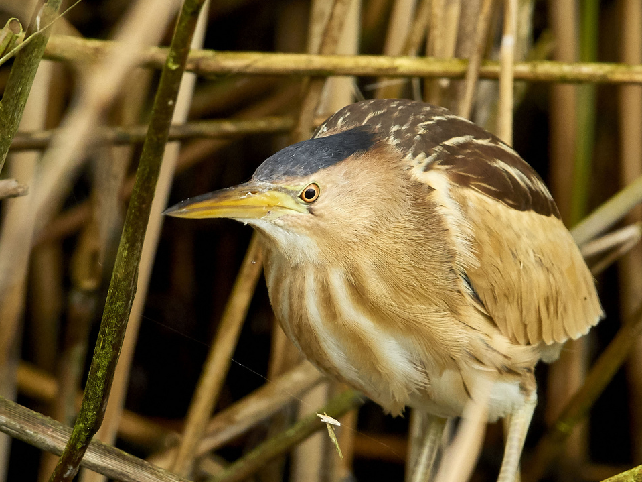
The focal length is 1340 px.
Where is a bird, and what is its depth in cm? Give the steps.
Location: (416, 265)
Edges: (285, 149), (535, 381)
Size in pixels = √((535 - 285)² + (381 - 149)²) = 341 px
Physical size ≈ 13.1 cm
Distance = focal length × physical size / size in pixels = 1340 × 13.1 / 341 = 51.5 cm
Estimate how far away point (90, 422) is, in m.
0.40
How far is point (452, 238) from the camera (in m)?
0.51
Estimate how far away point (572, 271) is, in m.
0.58
